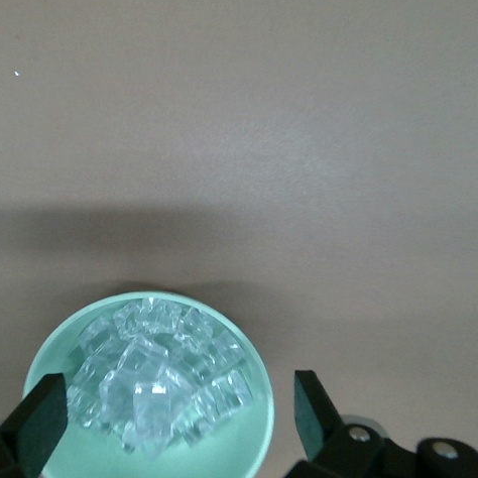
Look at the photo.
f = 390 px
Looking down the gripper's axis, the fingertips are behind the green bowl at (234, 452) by 4.9 cm.
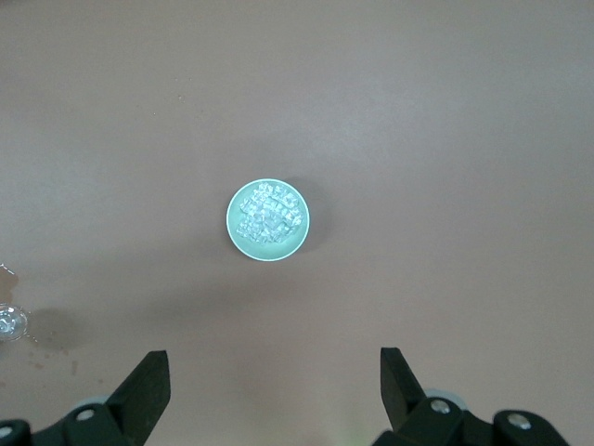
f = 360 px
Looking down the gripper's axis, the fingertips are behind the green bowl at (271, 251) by 44.7 cm.
